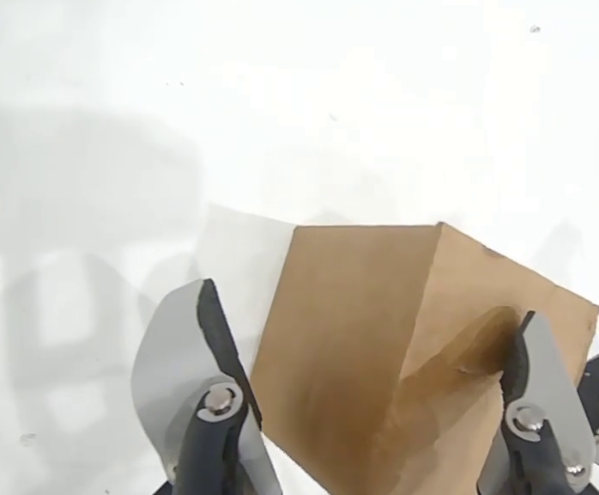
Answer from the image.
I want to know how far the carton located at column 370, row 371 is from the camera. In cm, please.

10.6 centimeters.

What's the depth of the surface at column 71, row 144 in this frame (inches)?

5.4 inches.

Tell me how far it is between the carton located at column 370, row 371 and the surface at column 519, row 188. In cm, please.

19.4 centimeters.

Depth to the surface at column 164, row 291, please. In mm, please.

149 millimeters.

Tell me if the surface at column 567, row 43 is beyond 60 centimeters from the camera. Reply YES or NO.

NO.

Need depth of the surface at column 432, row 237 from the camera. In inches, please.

4.1 inches.

